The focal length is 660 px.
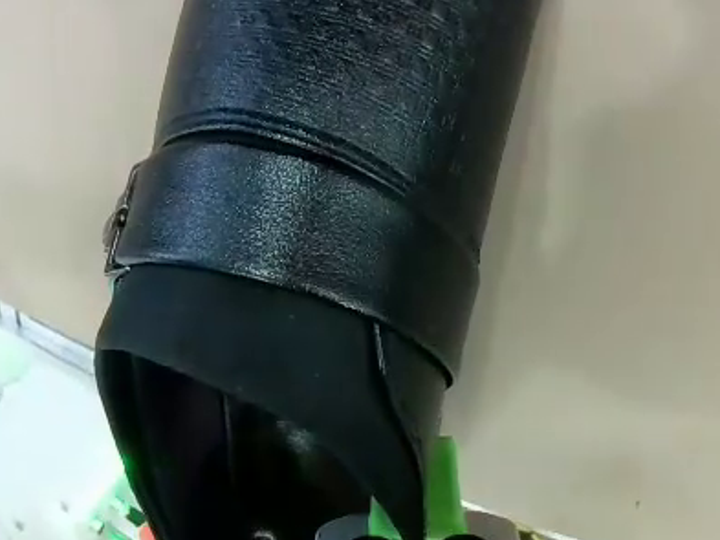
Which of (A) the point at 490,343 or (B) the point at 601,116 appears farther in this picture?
(A) the point at 490,343

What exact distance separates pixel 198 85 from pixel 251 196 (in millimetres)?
26

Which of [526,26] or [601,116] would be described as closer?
[526,26]

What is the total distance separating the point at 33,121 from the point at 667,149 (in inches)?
9.25

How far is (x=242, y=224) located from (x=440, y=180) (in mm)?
34

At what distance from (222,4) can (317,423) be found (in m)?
0.075

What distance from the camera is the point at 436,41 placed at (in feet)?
0.353

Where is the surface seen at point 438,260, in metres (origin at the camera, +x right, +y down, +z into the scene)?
(0.013, -0.002, 0.110)

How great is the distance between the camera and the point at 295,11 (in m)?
0.106

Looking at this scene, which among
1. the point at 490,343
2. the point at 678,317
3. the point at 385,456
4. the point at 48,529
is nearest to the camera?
the point at 385,456

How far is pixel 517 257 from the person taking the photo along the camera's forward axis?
195mm

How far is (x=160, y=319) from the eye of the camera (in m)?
0.099

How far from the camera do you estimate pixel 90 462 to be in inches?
19.82

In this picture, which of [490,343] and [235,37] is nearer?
[235,37]

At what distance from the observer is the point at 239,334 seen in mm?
96

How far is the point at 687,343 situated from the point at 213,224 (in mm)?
150

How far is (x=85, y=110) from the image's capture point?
0.772ft

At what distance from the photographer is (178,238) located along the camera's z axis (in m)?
0.102

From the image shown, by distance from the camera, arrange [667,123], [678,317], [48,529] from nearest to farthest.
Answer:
[667,123]
[678,317]
[48,529]

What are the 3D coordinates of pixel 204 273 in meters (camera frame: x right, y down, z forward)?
(-0.024, 0.000, 0.100)

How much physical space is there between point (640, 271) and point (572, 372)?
4.3cm

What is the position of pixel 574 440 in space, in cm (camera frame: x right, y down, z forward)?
(7.4, 5.9, 21.7)

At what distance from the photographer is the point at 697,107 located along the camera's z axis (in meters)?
0.154
